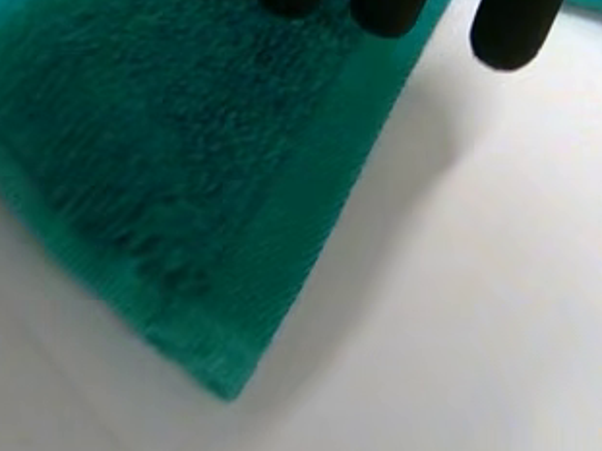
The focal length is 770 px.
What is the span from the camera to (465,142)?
0.560ft

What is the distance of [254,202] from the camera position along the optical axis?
0.435 feet

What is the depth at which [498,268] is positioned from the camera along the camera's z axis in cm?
15.7

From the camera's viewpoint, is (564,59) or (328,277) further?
(564,59)

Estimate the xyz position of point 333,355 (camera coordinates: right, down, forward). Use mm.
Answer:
(5, 21, 128)

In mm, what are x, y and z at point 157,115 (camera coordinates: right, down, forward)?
(-25, -19, 131)

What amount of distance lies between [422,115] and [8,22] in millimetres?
89

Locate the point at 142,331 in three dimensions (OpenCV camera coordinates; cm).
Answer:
(-2.3, 1.5, 11.2)

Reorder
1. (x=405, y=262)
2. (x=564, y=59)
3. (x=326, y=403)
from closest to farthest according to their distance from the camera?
(x=326, y=403) < (x=405, y=262) < (x=564, y=59)

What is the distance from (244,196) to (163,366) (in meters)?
0.03

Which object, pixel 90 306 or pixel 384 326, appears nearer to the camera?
pixel 90 306

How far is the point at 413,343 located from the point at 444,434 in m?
0.01

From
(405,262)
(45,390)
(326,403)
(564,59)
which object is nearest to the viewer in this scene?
(45,390)

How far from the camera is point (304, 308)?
0.13 m

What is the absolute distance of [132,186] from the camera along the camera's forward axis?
0.12 metres

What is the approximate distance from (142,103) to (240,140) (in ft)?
0.06

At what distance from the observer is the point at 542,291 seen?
0.525 feet

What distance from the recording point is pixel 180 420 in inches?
4.31

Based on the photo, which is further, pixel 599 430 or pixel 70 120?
pixel 599 430

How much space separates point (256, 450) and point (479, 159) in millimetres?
86

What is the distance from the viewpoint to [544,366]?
15.0cm

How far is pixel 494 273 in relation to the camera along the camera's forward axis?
155 mm
